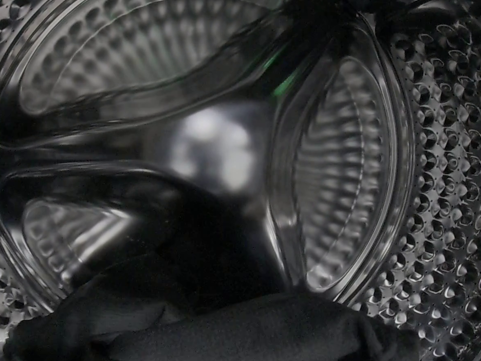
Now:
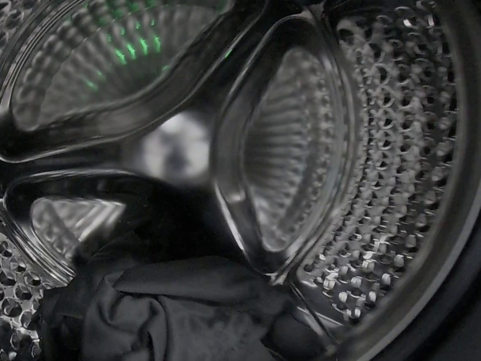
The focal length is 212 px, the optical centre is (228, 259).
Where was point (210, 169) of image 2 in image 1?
[260, 181]
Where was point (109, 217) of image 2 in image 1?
[122, 234]
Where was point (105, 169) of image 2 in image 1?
[123, 166]
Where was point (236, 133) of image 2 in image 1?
[292, 139]
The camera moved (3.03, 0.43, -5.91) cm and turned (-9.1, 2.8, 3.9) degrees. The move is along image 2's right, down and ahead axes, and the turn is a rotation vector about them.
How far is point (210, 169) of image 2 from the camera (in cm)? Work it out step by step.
Match in image 1: (260, 181)
Lens distortion: small
Corrected for the turn = (260, 181) rotated by (9.1, -2.8, -3.9) degrees = (245, 139)
Shift in x = 245 − 210 = 35 px
Pixels from centre = 245 − 228 = 17 px
Depth = (focal length × move right − pixels from centre × move ahead) / shift = (212 × 3.03 − 17 × (-5.91)) / 35 = (642.36 − (-100.47)) / 35 = 742.83 / 35 = 21.2 cm
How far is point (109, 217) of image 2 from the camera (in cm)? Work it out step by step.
Match in image 1: (122, 234)
Lens distortion: too large to triangulate
Depth by eye ≈ 24.2 cm
